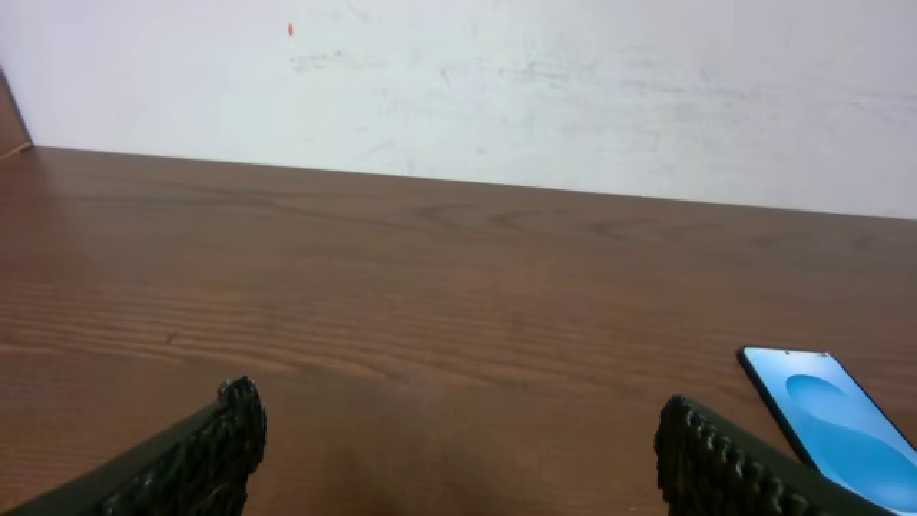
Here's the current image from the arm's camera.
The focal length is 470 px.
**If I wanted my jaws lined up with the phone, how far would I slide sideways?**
Right by 24.5 cm

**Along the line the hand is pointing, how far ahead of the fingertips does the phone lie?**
14.2 cm

